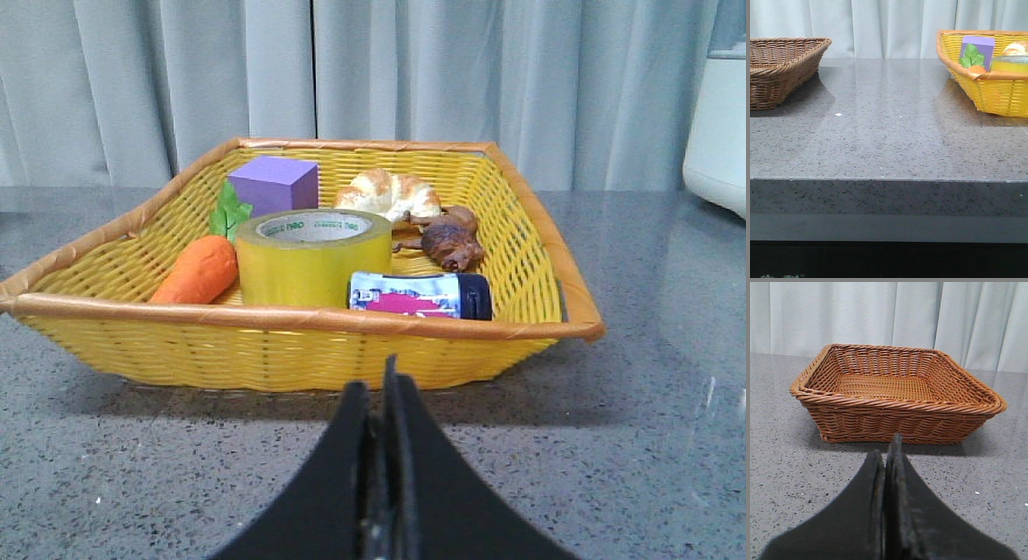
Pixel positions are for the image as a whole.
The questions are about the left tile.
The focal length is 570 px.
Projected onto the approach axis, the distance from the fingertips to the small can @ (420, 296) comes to 0.188 metres.
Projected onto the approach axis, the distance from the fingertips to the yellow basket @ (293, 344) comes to 0.140 metres.
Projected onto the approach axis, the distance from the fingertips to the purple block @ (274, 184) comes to 0.378 metres.
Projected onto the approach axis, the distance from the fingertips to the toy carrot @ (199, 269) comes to 0.263 metres.
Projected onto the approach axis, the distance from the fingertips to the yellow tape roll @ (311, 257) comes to 0.240 metres.
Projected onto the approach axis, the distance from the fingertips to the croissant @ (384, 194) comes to 0.403 metres.
